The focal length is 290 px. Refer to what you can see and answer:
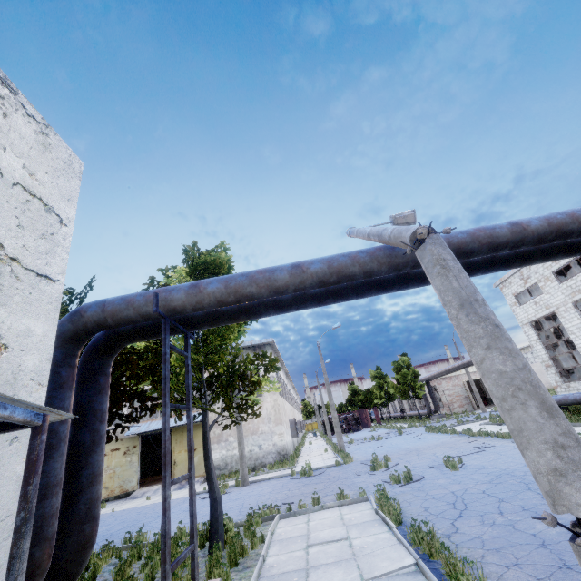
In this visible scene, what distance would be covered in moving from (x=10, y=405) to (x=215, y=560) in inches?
284

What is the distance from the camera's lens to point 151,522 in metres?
12.7

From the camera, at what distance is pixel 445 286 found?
136 inches

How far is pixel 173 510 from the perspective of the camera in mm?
14242

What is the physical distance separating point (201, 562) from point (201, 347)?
5302mm

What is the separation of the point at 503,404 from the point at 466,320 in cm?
87

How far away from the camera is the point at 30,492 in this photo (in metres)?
1.91

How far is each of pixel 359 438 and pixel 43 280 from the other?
34445mm

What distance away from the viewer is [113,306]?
5.14 metres

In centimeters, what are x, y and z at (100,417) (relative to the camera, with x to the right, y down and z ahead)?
(-359, 239, 548)

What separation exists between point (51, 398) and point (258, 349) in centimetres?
2257

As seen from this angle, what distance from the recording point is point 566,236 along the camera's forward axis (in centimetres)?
536

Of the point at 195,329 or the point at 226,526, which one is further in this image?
the point at 226,526

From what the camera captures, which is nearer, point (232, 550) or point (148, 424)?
point (232, 550)

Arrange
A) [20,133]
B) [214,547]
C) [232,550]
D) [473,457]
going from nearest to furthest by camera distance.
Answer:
[20,133] < [214,547] < [232,550] < [473,457]

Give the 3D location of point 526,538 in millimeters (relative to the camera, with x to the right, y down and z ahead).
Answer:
(4340, 4574, 5352)

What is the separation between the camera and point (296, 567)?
601 centimetres

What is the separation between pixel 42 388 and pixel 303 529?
7.75 meters

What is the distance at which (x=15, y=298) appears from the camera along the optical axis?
12.3 ft

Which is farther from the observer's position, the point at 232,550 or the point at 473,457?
the point at 473,457

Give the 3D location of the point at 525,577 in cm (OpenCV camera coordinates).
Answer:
(347, 425, 430)

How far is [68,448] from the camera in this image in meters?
5.15

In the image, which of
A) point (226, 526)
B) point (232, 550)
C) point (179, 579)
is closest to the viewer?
point (179, 579)
